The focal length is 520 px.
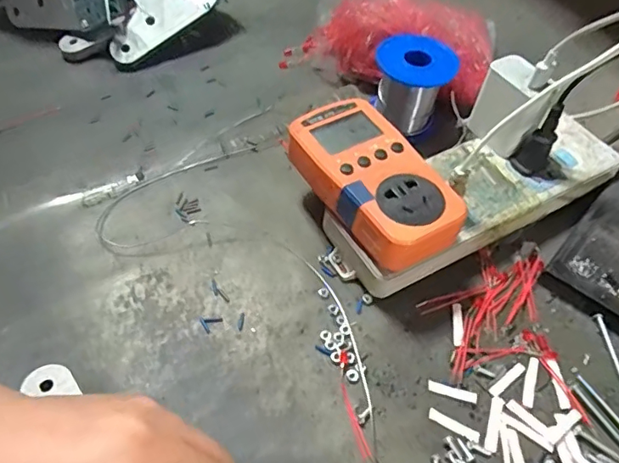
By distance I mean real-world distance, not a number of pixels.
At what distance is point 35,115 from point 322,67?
265 mm

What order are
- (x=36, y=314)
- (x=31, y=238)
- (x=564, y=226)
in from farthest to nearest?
(x=564, y=226)
(x=31, y=238)
(x=36, y=314)

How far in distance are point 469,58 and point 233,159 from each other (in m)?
0.22

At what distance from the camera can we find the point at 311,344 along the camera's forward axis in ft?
1.09

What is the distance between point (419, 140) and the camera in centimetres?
46.8

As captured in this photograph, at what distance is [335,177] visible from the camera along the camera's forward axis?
0.33m

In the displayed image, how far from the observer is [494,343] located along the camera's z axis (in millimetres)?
340

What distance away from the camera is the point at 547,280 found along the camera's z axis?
14.58 inches

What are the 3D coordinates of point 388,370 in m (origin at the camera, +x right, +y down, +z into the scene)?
(0.049, 0.088, 0.324)

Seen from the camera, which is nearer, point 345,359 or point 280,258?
point 345,359

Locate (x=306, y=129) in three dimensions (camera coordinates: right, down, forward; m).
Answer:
(-0.003, -0.071, 0.359)

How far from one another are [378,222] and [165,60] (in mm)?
308

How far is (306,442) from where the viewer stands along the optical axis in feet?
0.97

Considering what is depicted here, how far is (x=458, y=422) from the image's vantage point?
1.005 ft

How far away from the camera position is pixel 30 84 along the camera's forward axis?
483mm

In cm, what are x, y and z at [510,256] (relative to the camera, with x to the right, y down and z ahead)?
(14.5, 1.8, 37.9)

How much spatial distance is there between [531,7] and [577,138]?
0.24m

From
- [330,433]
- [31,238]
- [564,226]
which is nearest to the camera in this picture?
[330,433]

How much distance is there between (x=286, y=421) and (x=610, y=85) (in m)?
0.41

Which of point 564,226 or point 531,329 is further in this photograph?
point 564,226

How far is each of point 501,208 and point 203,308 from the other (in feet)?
0.72

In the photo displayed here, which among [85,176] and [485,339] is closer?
[485,339]

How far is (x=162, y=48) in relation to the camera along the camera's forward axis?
1.648 feet
